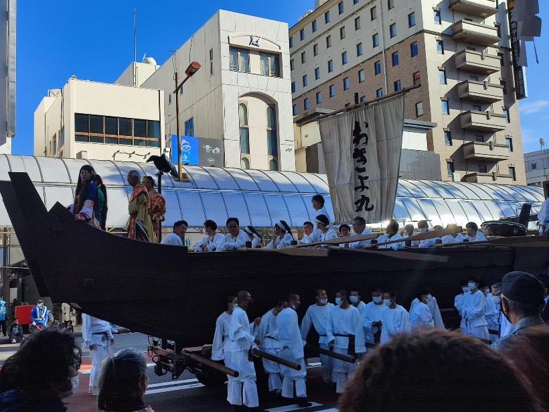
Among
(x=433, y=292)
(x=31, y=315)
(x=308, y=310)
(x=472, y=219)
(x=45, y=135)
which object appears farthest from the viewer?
(x=45, y=135)

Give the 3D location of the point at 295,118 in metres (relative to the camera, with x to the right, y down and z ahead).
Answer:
(1.53, -6.30, 38.64)

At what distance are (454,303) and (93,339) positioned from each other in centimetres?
656

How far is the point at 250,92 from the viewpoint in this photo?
110ft

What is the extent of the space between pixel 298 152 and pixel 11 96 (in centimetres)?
2069

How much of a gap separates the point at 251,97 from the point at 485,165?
19.5m

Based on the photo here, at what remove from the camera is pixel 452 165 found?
39196mm

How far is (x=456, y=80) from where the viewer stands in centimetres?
4036

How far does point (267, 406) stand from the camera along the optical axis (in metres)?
7.72

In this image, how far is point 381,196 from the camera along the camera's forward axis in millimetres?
12763

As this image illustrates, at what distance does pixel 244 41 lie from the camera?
108ft

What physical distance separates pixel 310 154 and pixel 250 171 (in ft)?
44.3

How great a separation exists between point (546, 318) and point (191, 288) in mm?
4506

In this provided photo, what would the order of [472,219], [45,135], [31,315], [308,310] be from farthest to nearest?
[45,135], [472,219], [31,315], [308,310]

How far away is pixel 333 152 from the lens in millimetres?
14320

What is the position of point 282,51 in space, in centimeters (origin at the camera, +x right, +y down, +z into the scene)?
(50, -1002, 3454)

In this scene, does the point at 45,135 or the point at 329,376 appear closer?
the point at 329,376

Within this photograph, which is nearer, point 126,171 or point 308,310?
point 308,310

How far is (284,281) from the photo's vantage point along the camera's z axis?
8237 mm

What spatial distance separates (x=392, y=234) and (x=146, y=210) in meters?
4.62

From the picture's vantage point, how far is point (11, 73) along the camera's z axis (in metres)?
22.3

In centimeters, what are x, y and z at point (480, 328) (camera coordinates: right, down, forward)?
(390, 232, 1016)

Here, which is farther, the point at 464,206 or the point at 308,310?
the point at 464,206
